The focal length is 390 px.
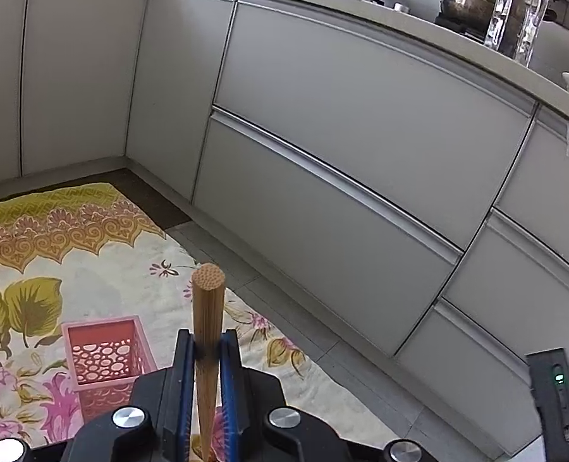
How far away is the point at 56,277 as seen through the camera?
476 mm

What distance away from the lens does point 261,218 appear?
3.371ft

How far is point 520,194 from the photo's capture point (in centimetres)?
62.8

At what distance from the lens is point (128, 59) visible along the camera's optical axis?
3.655 feet

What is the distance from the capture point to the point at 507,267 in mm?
673

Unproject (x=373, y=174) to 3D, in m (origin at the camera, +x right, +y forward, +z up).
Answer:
(0.189, 0.805, 0.118)

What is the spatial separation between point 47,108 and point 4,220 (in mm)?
634

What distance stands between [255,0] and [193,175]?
1.793 ft

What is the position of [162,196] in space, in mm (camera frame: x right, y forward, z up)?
(-425, 1317, 122)

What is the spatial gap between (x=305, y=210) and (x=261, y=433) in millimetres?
867

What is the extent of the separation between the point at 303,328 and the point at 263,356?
538 mm

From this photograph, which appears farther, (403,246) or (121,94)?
(121,94)

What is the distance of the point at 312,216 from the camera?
928 millimetres

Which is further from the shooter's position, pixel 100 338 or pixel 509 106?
pixel 509 106

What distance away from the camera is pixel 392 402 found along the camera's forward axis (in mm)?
891

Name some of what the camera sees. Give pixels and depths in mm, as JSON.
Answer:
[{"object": "pink perforated holder", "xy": [109, 359], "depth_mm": 363}, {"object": "wooden chopstick", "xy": [207, 314], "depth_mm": 105}]

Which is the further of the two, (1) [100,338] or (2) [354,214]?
(2) [354,214]

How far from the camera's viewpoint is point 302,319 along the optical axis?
3.420 feet
